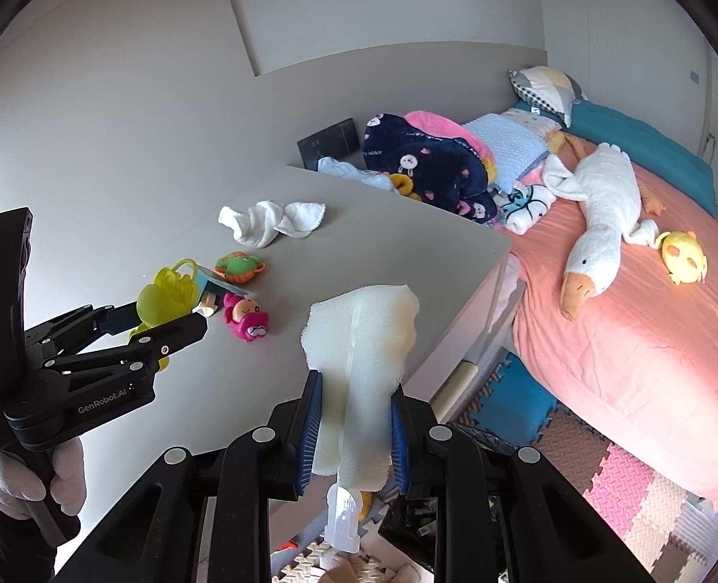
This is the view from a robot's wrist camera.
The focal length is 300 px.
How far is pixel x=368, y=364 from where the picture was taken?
~11.3 centimeters

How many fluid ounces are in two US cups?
Two US cups equal 16 US fluid ounces.

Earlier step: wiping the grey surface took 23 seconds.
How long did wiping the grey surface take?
23 seconds

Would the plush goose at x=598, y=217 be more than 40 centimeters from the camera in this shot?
Yes

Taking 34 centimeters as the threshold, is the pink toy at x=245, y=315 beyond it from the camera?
No

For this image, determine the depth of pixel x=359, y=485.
~9.6 centimeters

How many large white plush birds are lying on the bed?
There is one large white plush bird on the bed.

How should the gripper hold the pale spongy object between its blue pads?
Gently, without squeezing too hard

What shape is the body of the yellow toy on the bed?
Roughly round

